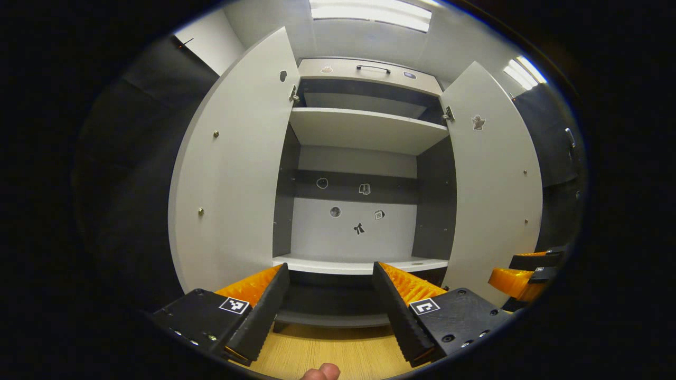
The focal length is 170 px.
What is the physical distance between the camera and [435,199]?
44.5cm

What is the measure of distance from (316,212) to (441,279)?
46.8cm

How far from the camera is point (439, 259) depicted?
1.182ft

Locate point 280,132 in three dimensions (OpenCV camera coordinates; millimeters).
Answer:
(-122, -150, 330)

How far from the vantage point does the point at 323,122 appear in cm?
40.9

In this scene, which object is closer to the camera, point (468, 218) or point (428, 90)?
point (468, 218)

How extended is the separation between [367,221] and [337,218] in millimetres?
108

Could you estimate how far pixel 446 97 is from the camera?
0.327 m

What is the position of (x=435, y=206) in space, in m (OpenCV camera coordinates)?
(0.293, 0.043, 0.440)

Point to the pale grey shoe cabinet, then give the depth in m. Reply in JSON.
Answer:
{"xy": [364, 68], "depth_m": 0.366}

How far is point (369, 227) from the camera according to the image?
58.3cm

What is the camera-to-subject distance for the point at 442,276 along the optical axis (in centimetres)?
31.5

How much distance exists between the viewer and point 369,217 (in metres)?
0.584

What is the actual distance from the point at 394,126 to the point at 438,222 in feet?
1.064

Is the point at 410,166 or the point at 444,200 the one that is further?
the point at 410,166

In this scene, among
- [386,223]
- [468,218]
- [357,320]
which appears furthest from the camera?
[386,223]

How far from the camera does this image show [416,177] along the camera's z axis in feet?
1.898

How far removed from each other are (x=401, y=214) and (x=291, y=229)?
0.403 metres
